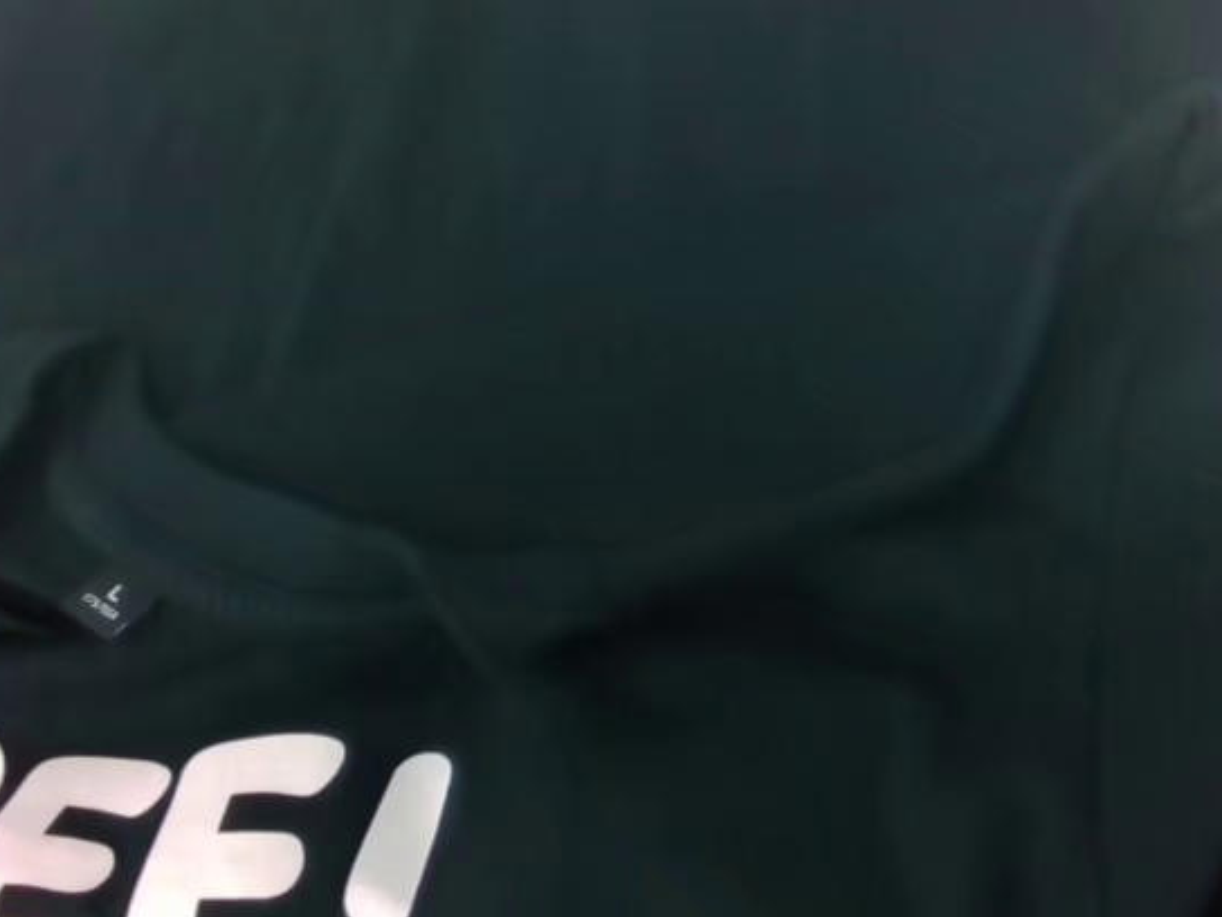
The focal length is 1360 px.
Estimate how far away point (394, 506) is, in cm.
30.3
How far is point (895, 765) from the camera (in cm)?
24.2
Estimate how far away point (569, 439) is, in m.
0.296
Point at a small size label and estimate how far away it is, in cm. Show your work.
Pixel: (104, 603)
Edge pixels: (85, 626), (131, 580)
Size in pixels = √((131 - 85)² + (626 - 580)²) = 65 px
Real size ≈ 1.5 cm
Distance = focal length · real size / size in pixels = 1360 · 1.5 / 65 = 31.4 cm
